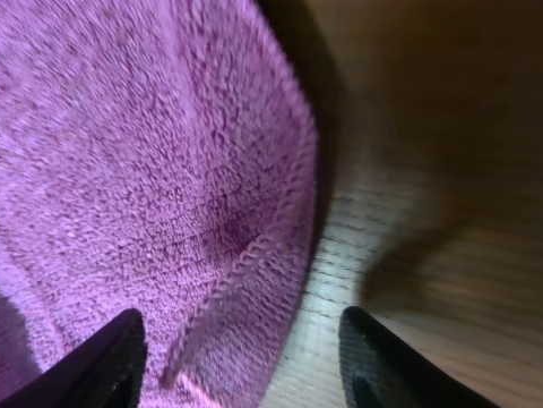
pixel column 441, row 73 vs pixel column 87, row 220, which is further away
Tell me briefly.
It's pixel column 87, row 220.
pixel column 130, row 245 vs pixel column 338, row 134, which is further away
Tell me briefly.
It's pixel column 130, row 245.
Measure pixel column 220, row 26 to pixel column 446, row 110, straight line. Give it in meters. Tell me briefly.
Looks like 0.050 m.
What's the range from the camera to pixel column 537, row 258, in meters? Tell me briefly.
Around 0.083 m.
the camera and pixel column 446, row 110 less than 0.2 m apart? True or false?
true
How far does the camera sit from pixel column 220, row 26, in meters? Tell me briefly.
I'd estimate 0.077 m.
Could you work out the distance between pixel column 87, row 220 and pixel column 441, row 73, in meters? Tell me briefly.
~0.114 m
